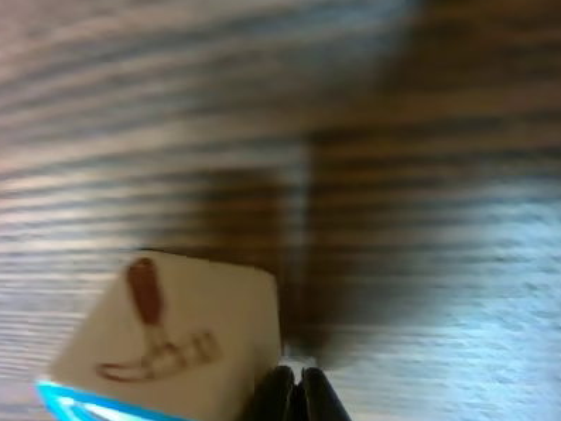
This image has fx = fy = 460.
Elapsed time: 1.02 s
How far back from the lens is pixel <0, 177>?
roughly 9.1 cm
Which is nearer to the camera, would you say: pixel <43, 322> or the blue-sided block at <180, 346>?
the blue-sided block at <180, 346>
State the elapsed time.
The elapsed time is 1.02 s.
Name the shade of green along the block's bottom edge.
It's not green; that edge is bright blue.
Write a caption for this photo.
A blurry close-up of a block with a picture on its face, resting on a streaky brown surface.
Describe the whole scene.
A pale block with a reddish-brown, tool-like drawing on its face and a bright blue side sits at the lower left, on a dark brown surface with streaky, wood-like grain. Dark pointed tips, probably the gripper's, poke in at the bottom edge. The picture is blurry, with shadows in the middle and a bluish-white sheen at the lower right.
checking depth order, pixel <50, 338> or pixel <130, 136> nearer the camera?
pixel <130, 136>
